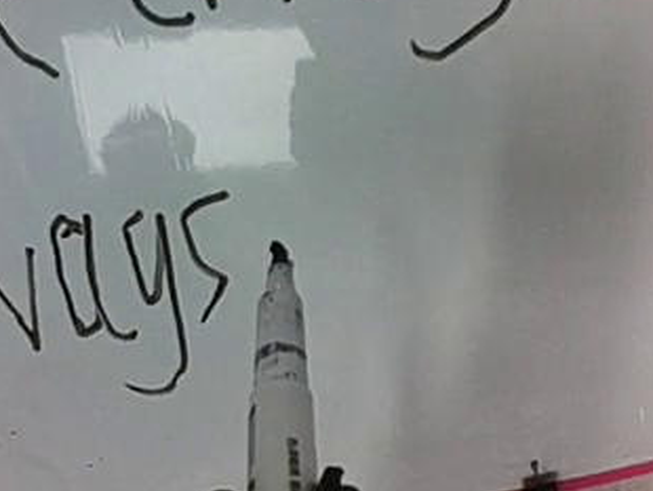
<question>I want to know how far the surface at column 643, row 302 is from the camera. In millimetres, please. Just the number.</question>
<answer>232</answer>
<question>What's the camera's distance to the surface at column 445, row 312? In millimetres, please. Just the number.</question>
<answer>237</answer>
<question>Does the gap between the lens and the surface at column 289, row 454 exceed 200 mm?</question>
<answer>nope</answer>
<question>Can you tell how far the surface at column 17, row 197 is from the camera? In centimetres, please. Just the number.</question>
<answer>23.2</answer>
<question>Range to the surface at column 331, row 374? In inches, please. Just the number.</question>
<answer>9.8</answer>
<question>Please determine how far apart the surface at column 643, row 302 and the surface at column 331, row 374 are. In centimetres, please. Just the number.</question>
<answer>11.0</answer>
